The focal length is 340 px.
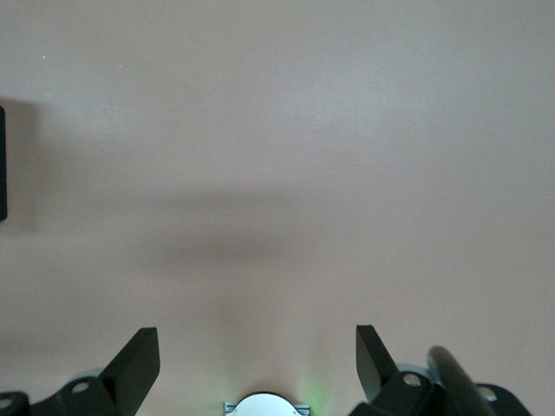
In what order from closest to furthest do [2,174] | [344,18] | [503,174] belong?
[344,18] < [503,174] < [2,174]

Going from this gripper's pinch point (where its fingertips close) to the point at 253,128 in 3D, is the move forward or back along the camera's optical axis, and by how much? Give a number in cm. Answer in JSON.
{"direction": "forward", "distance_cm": 44.1}

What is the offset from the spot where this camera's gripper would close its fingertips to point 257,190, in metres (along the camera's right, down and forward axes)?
(-0.030, -0.095, 0.463)

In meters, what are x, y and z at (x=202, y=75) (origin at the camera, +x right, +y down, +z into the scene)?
(-0.137, -0.236, 0.591)

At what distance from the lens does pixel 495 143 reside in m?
0.585

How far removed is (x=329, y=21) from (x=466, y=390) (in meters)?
0.593

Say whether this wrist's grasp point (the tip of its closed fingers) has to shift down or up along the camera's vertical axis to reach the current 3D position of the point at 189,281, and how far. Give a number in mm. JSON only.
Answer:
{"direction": "down", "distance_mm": 85}

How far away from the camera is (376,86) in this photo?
0.578 m

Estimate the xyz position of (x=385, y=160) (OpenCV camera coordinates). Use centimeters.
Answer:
(19.0, -8.7, 60.2)

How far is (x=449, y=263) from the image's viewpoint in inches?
24.91

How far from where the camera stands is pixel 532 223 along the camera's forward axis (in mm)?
608

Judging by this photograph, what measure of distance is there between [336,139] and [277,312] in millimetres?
356

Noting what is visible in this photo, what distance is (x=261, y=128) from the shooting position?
1.981 feet

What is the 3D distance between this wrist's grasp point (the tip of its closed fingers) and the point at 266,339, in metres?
0.565

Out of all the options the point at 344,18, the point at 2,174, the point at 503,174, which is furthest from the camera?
the point at 2,174

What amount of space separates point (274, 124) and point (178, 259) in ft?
1.060

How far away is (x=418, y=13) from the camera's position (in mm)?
551

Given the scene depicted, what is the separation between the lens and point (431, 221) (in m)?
0.619

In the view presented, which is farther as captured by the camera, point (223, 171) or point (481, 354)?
point (481, 354)

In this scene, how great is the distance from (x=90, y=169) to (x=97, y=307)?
0.289 meters

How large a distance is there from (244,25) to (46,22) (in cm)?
35.2

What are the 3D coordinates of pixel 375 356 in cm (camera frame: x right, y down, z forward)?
(3.5, 5.3, 12.0)

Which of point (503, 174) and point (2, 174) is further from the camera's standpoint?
point (2, 174)

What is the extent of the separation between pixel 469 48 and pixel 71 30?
68.9cm

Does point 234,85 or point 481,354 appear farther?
point 481,354

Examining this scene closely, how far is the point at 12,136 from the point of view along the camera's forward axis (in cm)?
63.2

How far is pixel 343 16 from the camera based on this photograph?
55.8 centimetres
